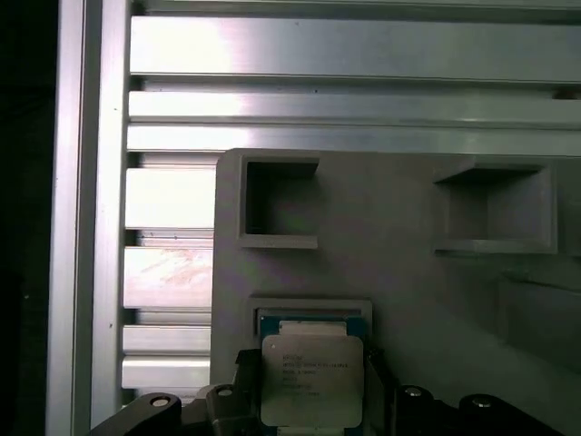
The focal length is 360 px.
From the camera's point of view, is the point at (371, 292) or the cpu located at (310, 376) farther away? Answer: the point at (371, 292)
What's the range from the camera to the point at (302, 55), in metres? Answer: 0.187 metres
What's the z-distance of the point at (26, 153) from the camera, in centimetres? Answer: 96.4 centimetres
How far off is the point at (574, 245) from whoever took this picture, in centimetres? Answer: 17.8 centimetres
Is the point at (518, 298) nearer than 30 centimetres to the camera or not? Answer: yes
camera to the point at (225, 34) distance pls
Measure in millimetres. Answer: 187 millimetres
